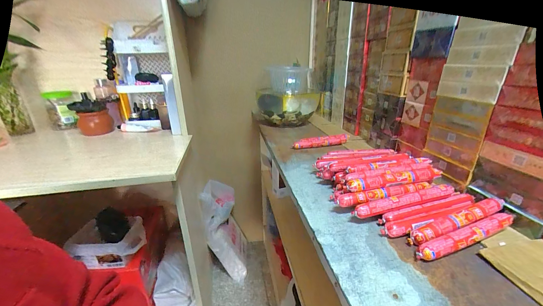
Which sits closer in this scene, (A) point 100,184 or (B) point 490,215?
(B) point 490,215

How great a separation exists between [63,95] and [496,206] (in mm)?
1246

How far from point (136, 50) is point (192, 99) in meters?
0.31

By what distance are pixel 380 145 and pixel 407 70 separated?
0.19m

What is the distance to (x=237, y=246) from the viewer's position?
115.9 cm

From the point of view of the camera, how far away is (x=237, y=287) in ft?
3.71

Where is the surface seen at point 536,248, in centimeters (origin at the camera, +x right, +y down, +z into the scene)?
(31.9, 11.5, 27.9)

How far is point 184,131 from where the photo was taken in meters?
0.78

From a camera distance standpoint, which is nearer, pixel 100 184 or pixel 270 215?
pixel 100 184

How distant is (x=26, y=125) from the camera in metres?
0.81

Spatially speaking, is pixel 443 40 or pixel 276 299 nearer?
pixel 443 40

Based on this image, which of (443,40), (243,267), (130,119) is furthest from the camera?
(243,267)

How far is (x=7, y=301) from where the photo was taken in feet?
0.51

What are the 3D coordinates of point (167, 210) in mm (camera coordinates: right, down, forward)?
(-515, 286, 1146)

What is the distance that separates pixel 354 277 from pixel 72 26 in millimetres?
1122

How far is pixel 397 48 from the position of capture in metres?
0.55

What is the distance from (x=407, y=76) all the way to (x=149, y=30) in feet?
2.77

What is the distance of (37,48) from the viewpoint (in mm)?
830

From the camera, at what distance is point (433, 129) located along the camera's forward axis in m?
0.45

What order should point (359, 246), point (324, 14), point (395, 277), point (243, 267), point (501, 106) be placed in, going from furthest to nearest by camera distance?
point (243, 267), point (324, 14), point (501, 106), point (359, 246), point (395, 277)

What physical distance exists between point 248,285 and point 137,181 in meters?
0.88

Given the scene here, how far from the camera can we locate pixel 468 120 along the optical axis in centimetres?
38.8

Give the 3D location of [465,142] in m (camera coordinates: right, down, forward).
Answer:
(0.335, -0.018, 0.400)
